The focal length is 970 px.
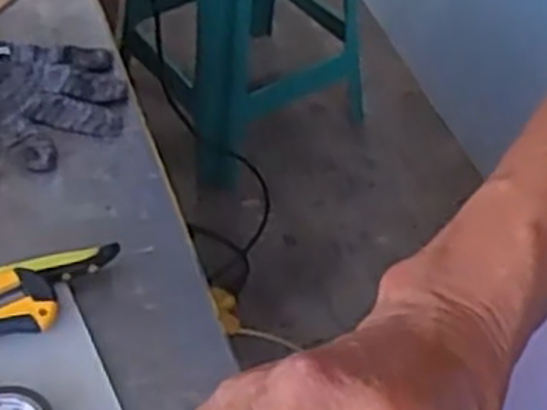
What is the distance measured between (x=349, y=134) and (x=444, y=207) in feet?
0.97

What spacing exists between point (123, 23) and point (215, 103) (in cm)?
23.0

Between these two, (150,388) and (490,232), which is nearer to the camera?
(490,232)

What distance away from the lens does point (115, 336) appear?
60.8 centimetres

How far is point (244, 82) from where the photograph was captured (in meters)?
1.86

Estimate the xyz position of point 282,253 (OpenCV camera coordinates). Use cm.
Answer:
(1.5, 8.2, 166.0)

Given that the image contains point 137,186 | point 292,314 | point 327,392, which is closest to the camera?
point 327,392

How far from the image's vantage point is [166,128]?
5.901 feet

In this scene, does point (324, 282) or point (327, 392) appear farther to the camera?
point (324, 282)

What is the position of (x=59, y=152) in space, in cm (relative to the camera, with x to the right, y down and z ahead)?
(-15.9, -3.9, 71.2)

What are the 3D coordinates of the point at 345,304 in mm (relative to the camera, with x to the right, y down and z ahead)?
(115, 160, 1570)

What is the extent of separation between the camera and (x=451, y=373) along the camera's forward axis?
12.00 inches

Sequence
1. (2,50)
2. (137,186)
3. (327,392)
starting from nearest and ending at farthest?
(327,392)
(137,186)
(2,50)

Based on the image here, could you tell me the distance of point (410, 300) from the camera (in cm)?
34.0

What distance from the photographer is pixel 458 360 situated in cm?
31.1

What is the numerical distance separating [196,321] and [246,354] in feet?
2.91

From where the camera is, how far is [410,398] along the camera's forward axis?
0.875ft

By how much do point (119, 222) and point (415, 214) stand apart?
3.393 feet

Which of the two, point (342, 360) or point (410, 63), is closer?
point (342, 360)

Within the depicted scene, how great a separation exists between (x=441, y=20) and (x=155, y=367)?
1.51 metres

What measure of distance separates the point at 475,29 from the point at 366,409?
1.81 metres

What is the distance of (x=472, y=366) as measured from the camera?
0.31 metres

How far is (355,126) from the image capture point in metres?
1.89
